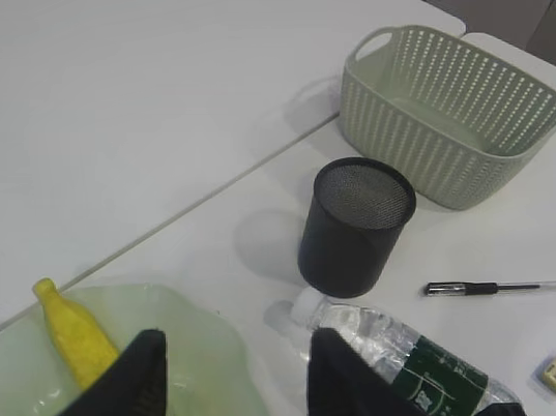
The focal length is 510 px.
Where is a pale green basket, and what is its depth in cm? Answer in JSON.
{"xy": [445, 113], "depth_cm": 62.8}
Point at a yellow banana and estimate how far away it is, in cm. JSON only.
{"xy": [79, 332], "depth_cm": 37.9}
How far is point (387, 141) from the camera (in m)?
0.54
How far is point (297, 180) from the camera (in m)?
0.56
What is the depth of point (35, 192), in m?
0.54
